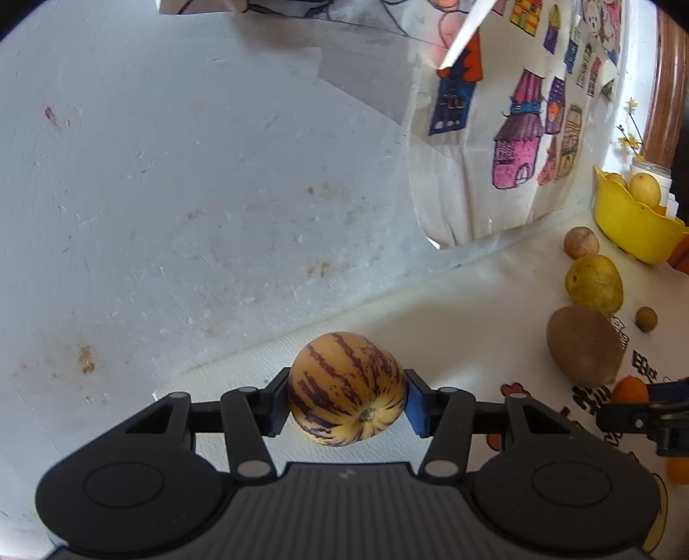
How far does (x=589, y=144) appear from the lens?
1.136 feet

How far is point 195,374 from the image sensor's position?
165 mm

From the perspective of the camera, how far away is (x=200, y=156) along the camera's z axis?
0.113 m

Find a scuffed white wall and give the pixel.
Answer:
[194, 194]

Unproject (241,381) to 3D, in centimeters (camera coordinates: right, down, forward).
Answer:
(-5.8, 4.5, 16.5)

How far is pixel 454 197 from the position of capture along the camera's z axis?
20.0cm

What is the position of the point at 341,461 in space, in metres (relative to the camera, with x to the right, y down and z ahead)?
(-0.003, 0.078, 0.139)

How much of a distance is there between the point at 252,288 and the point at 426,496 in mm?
142

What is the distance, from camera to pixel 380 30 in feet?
0.380

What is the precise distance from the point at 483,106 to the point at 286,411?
22.2cm

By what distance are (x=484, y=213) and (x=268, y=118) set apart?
184 millimetres

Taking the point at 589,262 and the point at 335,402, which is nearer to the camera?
the point at 335,402

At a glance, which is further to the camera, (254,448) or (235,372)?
(235,372)

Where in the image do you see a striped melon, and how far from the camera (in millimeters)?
(347, 388), 111 millimeters

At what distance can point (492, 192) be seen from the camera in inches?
9.20

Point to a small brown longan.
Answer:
(646, 319)

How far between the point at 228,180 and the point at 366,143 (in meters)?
0.075

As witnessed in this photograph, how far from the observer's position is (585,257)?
0.233m

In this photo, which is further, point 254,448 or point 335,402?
point 335,402

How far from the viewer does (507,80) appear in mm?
172
